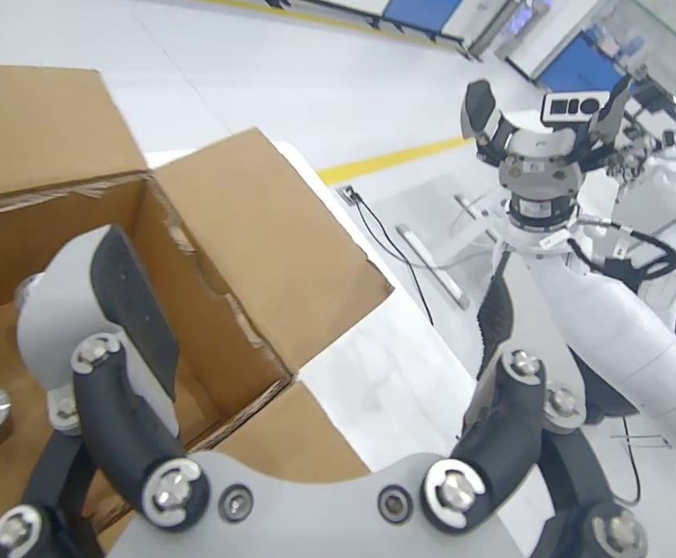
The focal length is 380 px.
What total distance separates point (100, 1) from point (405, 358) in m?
2.22

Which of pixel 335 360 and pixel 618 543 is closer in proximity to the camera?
pixel 618 543

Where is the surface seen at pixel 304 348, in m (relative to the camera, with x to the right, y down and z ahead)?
(-0.027, 0.056, 0.314)

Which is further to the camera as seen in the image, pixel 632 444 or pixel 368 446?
pixel 632 444

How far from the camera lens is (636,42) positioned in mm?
4517

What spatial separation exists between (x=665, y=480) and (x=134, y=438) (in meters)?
2.56

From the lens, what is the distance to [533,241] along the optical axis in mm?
414

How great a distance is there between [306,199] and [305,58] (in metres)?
2.48

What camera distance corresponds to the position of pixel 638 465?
180.7cm

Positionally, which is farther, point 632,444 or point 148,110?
point 632,444

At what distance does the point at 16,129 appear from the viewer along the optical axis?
0.882 feet

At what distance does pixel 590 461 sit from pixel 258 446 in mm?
222

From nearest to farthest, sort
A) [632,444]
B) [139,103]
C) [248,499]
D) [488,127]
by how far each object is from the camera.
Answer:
[248,499]
[488,127]
[139,103]
[632,444]

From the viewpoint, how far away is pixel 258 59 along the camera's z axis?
6.848 feet

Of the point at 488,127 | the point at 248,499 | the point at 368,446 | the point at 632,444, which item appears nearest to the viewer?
the point at 248,499

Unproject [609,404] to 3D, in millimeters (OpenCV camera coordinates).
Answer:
(1067, 492, 1560)

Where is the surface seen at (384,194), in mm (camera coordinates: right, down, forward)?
(249, -450, 1997)

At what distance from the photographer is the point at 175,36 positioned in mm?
1795

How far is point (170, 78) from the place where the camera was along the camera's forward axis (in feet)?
5.25

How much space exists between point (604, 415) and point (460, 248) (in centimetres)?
92.2

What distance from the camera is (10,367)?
0.33m

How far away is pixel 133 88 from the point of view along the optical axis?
57.38 inches

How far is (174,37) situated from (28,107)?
196.5cm
